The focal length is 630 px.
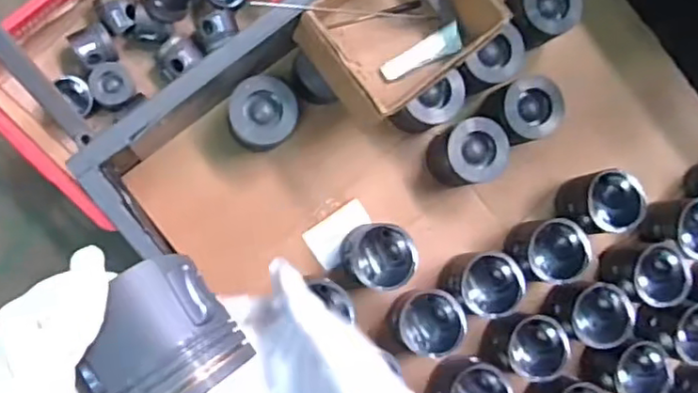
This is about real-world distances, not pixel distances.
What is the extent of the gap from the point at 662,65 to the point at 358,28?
0.487 meters

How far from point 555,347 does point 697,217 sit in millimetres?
275

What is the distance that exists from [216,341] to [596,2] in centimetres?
85.8

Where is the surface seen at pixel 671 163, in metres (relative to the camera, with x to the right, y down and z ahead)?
(0.466, -0.046, 0.972)

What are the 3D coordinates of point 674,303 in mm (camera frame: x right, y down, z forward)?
(427, 145, 873)

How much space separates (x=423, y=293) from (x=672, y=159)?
441mm

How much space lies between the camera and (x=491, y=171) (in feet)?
2.712

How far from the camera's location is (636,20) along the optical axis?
95.7 centimetres

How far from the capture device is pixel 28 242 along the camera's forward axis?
1.258 m

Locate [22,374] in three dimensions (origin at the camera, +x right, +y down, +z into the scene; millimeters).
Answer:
(-173, 94, 310)

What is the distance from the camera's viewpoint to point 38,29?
113.7 centimetres

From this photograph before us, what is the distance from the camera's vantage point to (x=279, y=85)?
0.771 meters

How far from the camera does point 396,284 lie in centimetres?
81.0

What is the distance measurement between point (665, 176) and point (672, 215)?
0.102 metres

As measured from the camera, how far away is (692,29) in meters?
0.914

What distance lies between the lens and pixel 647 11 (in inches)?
37.32

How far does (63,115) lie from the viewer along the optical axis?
657mm

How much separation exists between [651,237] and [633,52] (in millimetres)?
284
